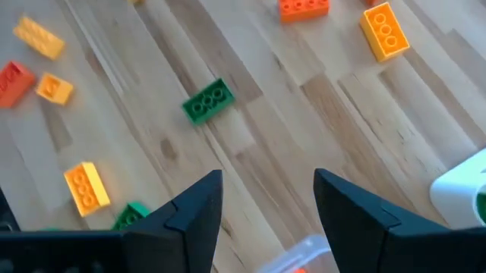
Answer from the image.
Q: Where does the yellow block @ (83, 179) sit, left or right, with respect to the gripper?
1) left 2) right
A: 1
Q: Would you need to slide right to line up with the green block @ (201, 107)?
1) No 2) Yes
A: 1
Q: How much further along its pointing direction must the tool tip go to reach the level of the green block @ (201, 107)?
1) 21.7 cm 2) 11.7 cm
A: 1
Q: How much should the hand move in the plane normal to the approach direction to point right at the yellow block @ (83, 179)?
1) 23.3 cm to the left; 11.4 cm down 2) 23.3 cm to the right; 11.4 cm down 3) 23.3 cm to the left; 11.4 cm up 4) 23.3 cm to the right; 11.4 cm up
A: 1
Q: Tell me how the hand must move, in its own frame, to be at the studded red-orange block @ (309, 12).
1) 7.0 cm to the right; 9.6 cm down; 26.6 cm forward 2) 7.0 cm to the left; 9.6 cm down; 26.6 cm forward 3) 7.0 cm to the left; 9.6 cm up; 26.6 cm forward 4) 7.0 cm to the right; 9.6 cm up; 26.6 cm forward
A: 4
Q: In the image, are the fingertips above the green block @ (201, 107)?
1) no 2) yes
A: 1
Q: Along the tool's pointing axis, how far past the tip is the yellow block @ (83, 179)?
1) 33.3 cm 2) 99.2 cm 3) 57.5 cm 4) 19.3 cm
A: 4
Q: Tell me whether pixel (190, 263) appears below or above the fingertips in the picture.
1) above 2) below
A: 2
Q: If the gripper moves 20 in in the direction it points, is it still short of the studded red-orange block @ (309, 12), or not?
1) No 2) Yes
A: 1
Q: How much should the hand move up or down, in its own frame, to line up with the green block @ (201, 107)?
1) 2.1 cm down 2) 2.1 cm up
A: 1
